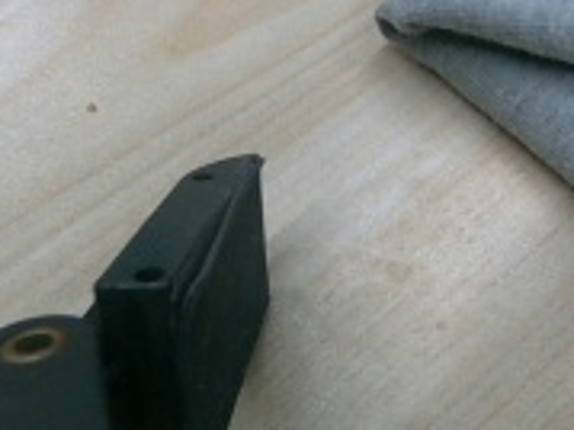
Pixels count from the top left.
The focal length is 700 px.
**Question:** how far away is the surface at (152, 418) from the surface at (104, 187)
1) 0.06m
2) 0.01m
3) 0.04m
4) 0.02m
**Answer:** 1) 0.06m

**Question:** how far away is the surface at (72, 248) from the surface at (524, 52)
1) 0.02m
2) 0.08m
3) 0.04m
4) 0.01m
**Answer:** 2) 0.08m

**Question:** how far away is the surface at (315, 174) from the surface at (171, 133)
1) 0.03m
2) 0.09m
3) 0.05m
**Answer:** 1) 0.03m

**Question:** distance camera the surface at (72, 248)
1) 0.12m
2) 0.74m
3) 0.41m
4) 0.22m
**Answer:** 1) 0.12m

